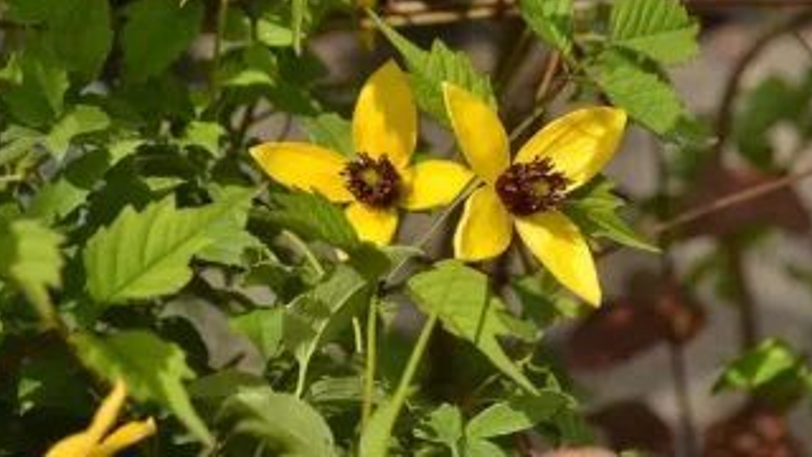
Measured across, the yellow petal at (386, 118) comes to 1.6 cm.
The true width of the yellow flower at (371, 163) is 5.2 cm.
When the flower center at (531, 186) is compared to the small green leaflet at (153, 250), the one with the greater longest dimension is the small green leaflet.
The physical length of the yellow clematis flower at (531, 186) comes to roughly 5.8 cm.
